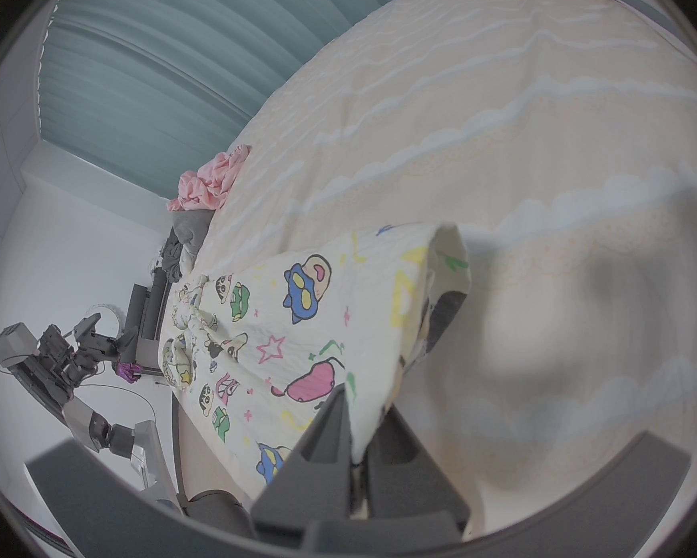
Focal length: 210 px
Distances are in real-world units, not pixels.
dist pixel (489,263) to pixel (261,181): 0.35 m
deeper object, pixel (539,223) vs pixel (261,181): pixel (261,181)
foreground pick, pixel (241,300) vs pixel (489,263): pixel (489,263)
